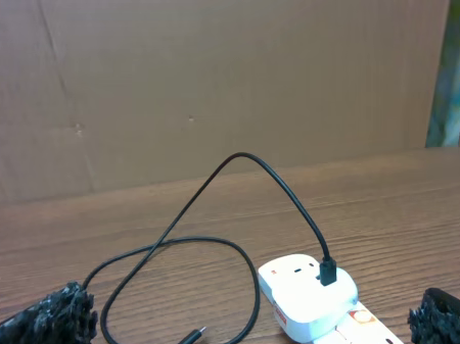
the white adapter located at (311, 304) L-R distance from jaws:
right by 4 cm
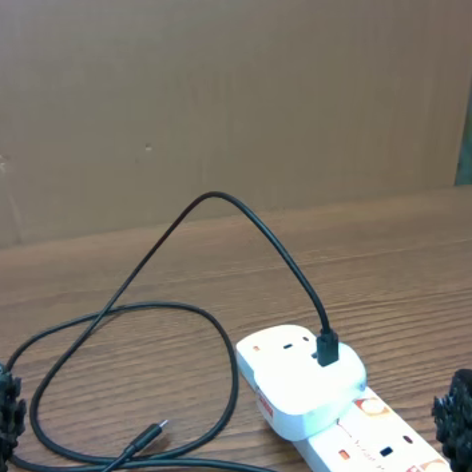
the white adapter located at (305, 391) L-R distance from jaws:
right by 4 cm
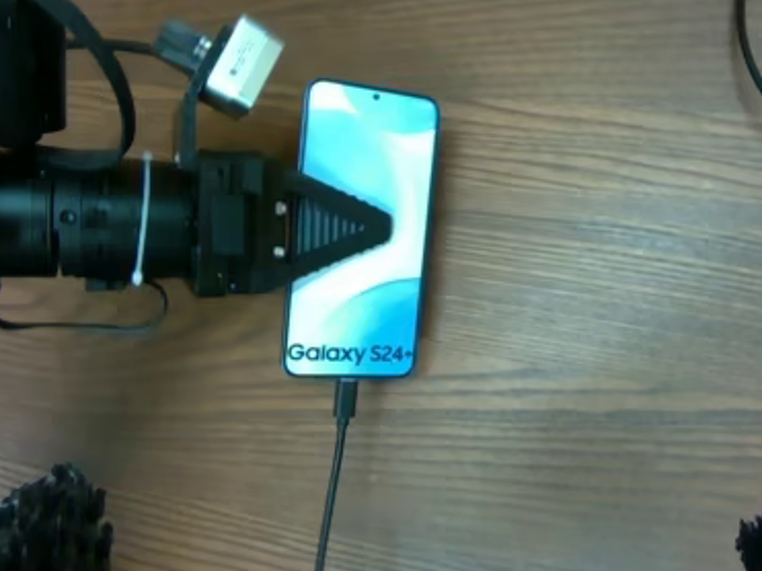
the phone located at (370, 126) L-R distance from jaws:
left by 4 cm
